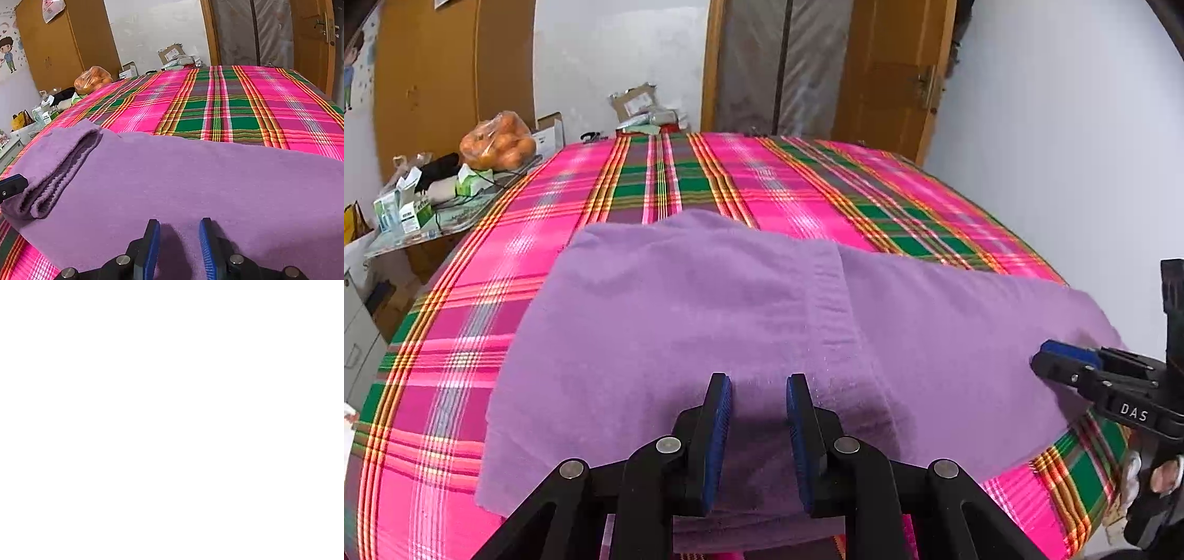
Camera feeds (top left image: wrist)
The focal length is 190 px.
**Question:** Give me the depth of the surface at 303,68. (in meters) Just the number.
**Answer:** 1.153

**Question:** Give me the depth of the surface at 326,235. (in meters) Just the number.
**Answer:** 0.081

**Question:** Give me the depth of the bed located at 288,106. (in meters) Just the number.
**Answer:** 0.267

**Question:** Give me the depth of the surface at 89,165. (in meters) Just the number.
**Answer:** 0.209

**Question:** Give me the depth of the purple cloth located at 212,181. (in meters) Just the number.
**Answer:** 0.147

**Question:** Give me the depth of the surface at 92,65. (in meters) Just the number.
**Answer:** 1.489

